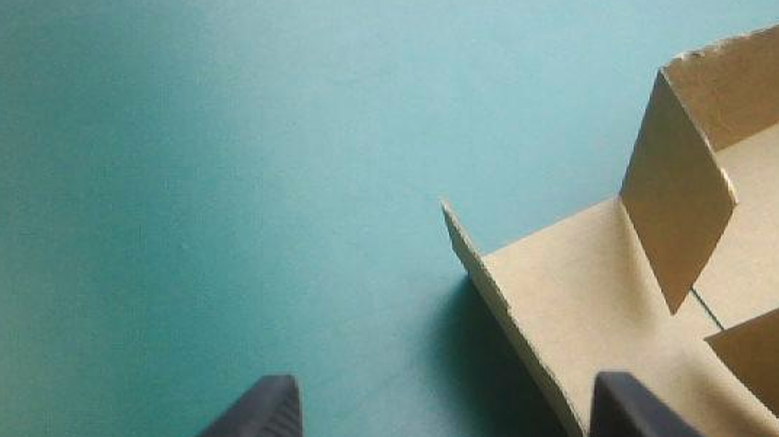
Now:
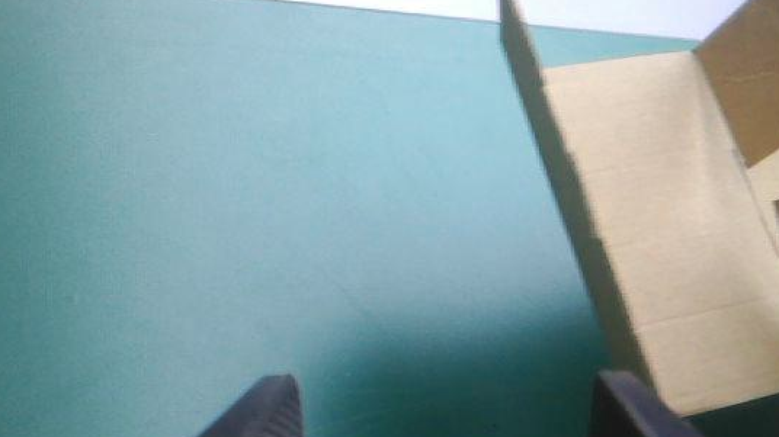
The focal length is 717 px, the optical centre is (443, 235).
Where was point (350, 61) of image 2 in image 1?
out of view
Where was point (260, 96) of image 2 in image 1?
[322, 19]
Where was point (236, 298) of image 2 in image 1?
[324, 223]
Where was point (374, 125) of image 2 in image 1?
[440, 24]
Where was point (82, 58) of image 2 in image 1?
[152, 20]
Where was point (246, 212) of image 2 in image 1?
[323, 139]
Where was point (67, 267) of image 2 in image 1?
[170, 219]
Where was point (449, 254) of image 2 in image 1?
[535, 144]
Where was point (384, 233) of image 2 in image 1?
[463, 134]
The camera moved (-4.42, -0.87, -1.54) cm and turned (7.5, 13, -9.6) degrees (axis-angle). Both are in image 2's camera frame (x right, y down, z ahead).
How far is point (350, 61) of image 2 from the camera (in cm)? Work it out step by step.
Same point in image 1: out of view, so can't triangulate
Estimated depth ≈ 52.3 cm
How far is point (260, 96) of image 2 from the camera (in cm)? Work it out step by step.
Same point in image 1: (322, 19)
Lens distortion: small
Corrected for the turn = (322, 19) rotated by (-7.5, -13, 9.6) degrees = (185, 77)
Shift in x = 185 − 260 = -75 px
Pixels from centre = 185 − 443 = -258 px
Depth = (focal length × move right − pixels from centre × move ahead) ÷ shift = (717 × (-4.42) − (-258) × (-1.54)) ÷ (-75) = (-3169.14 − 397.32) ÷ (-75) = -3566.46 ÷ (-75) = 47.6 cm
